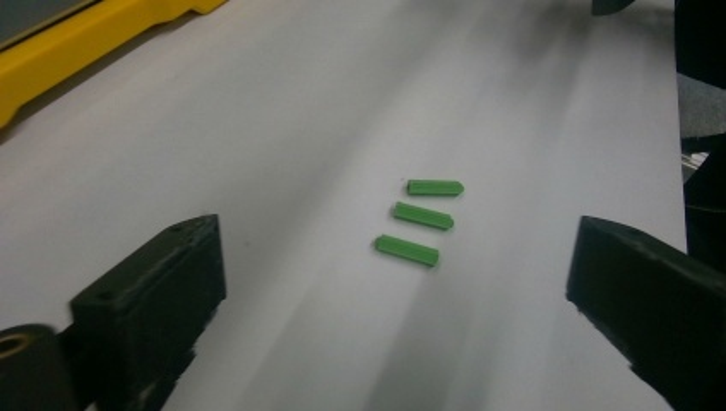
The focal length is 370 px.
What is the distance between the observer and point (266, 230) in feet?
0.49

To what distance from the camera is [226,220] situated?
151 millimetres

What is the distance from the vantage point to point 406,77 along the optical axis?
0.21 m

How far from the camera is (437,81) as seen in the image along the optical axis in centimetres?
21.6

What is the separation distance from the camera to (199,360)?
12.2cm

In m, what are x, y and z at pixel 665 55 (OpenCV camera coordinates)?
(0.216, -0.107, 0.264)

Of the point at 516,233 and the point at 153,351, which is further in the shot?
the point at 516,233

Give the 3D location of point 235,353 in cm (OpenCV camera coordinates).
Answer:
(-4.3, 5.0, 12.5)

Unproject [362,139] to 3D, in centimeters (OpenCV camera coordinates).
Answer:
(-0.1, -3.3, 18.4)

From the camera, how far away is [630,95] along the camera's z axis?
234mm

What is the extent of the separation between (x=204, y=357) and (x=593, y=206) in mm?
182

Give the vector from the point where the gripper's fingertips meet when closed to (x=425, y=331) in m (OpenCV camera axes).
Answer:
(0.013, 0.039, 0.024)

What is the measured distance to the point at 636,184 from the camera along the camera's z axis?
192 millimetres

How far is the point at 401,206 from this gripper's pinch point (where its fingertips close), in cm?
4.9

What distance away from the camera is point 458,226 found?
0.16 metres

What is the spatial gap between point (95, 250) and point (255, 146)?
76mm

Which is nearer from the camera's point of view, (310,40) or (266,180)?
(266,180)

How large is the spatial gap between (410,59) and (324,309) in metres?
0.16

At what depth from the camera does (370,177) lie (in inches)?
6.77

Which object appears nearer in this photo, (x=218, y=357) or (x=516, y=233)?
(x=218, y=357)

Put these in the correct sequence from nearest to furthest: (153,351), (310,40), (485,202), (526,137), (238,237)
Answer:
(153,351)
(238,237)
(485,202)
(526,137)
(310,40)

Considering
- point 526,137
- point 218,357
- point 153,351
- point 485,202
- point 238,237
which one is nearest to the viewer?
point 153,351

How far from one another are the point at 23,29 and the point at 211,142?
0.08 m

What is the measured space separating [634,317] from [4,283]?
0.18 m

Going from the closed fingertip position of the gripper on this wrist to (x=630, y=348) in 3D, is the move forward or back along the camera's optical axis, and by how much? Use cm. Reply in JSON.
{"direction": "back", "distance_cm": 3.9}

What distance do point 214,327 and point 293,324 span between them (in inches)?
1.05

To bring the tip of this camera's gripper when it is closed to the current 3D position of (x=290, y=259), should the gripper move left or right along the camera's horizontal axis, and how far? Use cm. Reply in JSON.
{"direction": "left", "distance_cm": 3.8}
